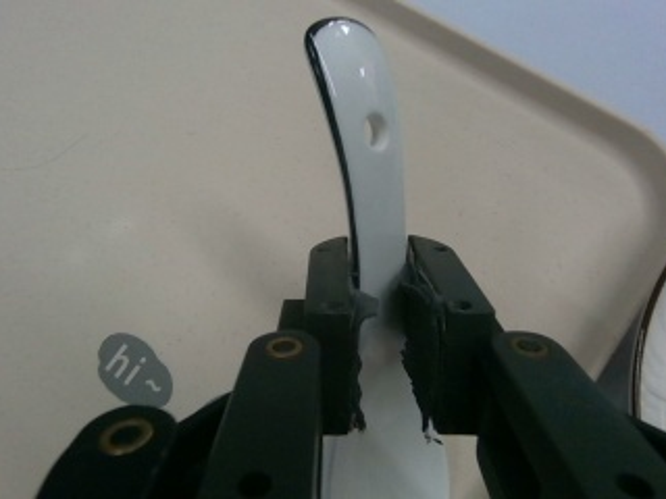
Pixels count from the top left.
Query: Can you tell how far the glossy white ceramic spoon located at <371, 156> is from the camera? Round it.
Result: I'd say 8 cm.
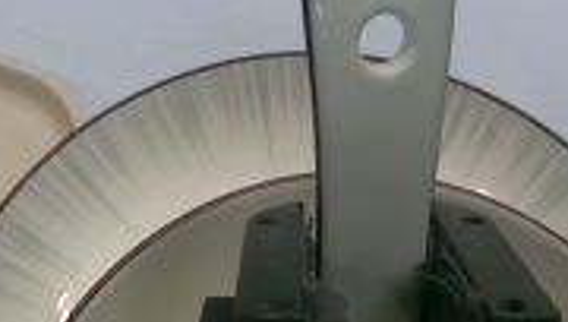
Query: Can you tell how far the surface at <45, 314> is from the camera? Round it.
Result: I'd say 18 cm.
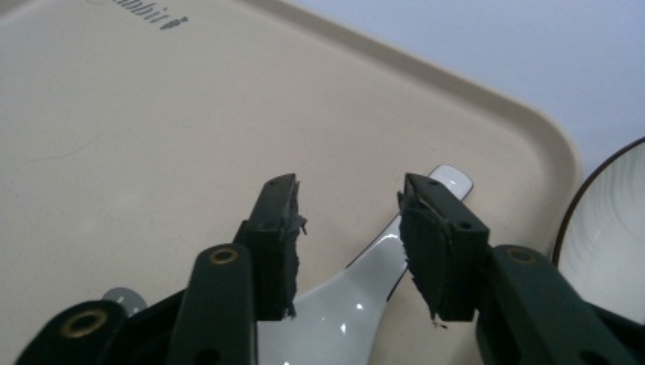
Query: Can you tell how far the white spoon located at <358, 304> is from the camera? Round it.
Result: I'd say 10 cm.
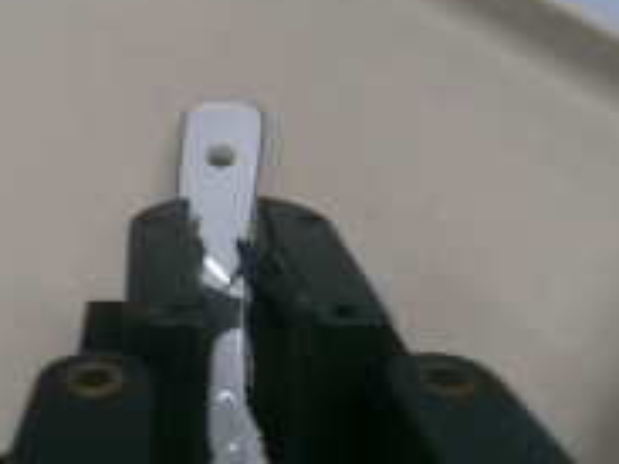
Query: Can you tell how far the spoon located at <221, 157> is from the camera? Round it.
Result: I'd say 16 cm.
